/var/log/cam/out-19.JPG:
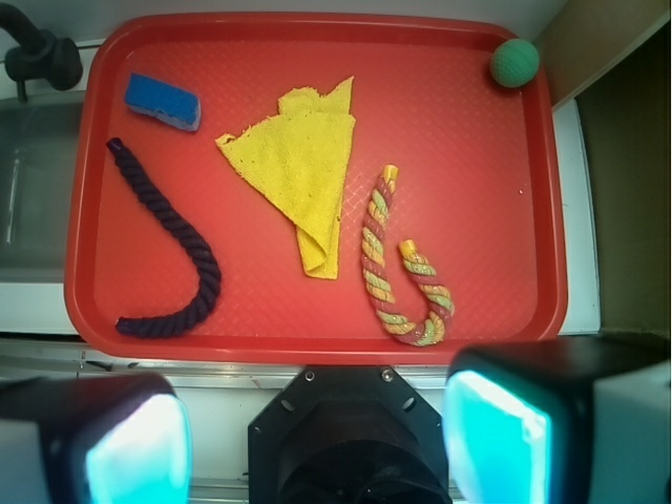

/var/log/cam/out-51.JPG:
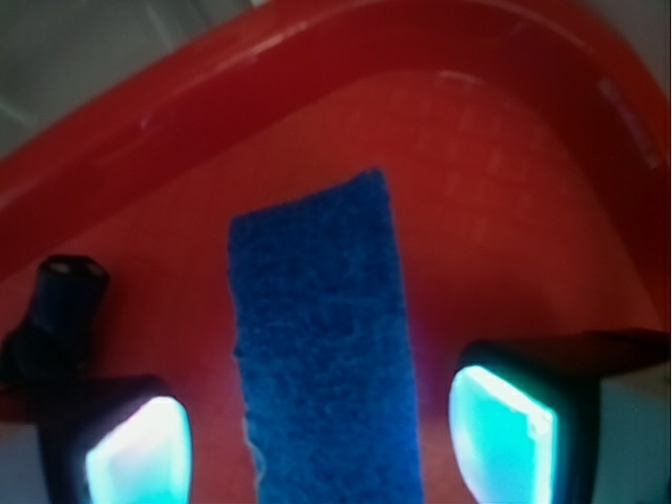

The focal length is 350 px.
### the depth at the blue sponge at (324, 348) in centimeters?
6.0 cm

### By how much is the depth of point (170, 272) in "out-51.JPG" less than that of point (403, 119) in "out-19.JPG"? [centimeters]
21.7 cm

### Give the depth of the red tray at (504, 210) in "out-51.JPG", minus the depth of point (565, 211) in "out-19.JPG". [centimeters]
-21.9 cm

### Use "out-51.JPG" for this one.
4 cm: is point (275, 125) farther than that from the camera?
yep

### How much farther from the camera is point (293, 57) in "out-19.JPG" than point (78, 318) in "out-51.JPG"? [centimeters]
23.7 cm

